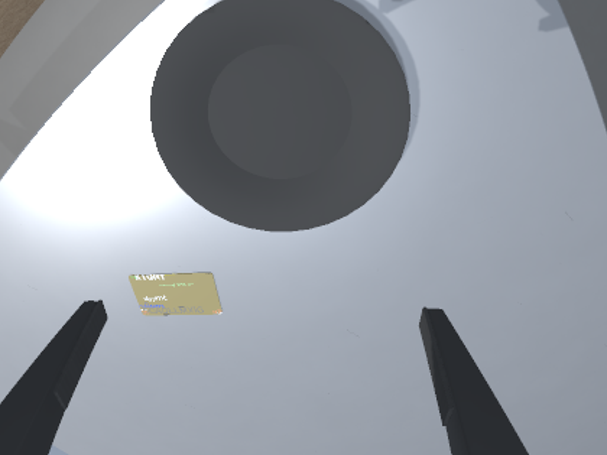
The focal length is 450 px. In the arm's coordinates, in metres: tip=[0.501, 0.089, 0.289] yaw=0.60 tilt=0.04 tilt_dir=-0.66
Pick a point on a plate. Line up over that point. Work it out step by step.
Plate: at (279, 110)
Going straight down, the gripper lands at: (284, 99)
Gap right in the picture ≈ -0.003 m
Gap up in the picture ≈ -0.009 m
Picture right, in the arm's axes = (cos(yaw), sin(yaw)) = (cos(0.60), sin(0.60)) = (0.825, 0.565)
Picture up, in the arm's axes = (-sin(yaw), cos(yaw)) = (-0.565, 0.825)
Move = gap right * picture right + gap up * picture up = -0.003 * (0.825, 0.565) + (-0.009) * (-0.565, 0.825) = (0.003, -0.009) m
Target = tip + move = (0.501, 0.089) + (0.003, -0.009) = (0.504, 0.080) m
Distance to move = sqrt(0.003^2 + (-0.009)^2) = 0.009 m
Already lined up (within 0.02 m)? 0.009 < 0.02, so yes
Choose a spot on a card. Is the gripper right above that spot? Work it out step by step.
Card: at (177, 293)
Going straight down, the gripper lands at: (284, 99)
Gap right in the picture ≈ -0.108 m
Gap up in the picture ≈ -0.191 m
Picture right, in the arm's axes = (cos(yaw), sin(yaw)) = (cos(0.60), sin(0.60)) = (0.825, 0.565)
Picture up, in the arm's axes = (-sin(yaw), cos(yaw)) = (-0.565, 0.825)
Move = gap right * picture right + gap up * picture up = -0.108 * (0.825, 0.565) + (-0.191) * (-0.565, 0.825) = (0.019, -0.219) m
Target = tip + move = (0.501, 0.089) + (0.019, -0.219) = (0.520, -0.130) m
Distance to move = sqrt(0.019^2 + (-0.219)^2) = 0.220 m
Lined up (within 0.02 m)? 0.220 >= 0.02, so no
